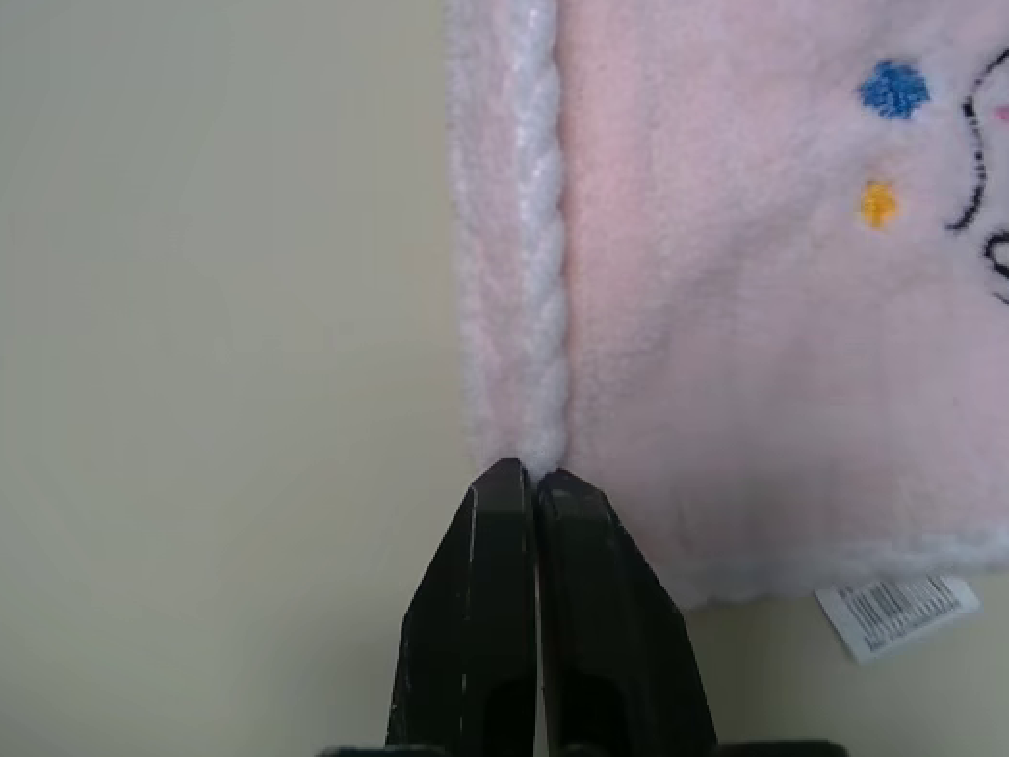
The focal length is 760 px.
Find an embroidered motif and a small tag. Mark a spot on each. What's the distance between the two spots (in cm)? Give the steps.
Embroidered motif: pixel (1008, 114), depth ≈ 12.2 cm
Small tag: pixel (894, 609), depth ≈ 14.0 cm
Difference in the image plane ≈ 8.5 cm
Depth difference = 14.0 − 12.2 = 1.8 cm
Distance = √(difference in the image plane² + depth difference²) = √(8.5² + 1.8²) = 8.7 cm
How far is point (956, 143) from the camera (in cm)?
12.3
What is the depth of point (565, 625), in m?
0.087
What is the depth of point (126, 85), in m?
0.135
